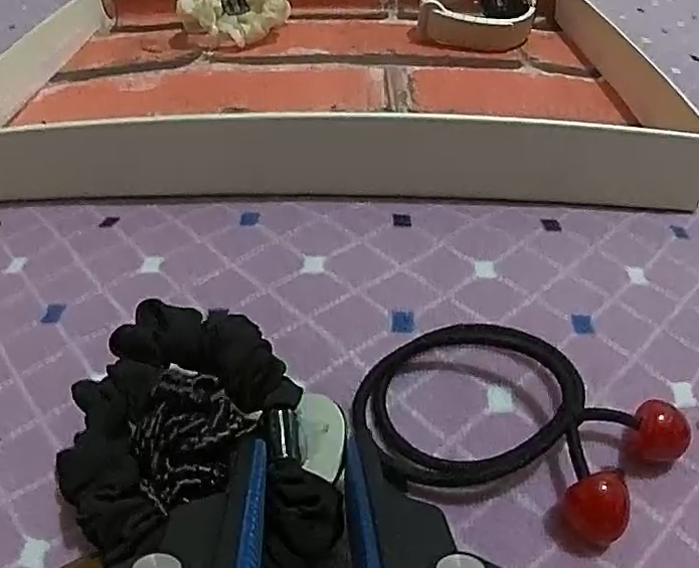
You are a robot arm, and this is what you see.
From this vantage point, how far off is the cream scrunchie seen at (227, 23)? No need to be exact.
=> 14 inches
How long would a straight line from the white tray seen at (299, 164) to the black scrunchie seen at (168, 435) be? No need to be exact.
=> 5 inches
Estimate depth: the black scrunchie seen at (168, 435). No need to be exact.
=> 4 inches
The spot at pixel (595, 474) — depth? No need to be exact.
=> 5 inches
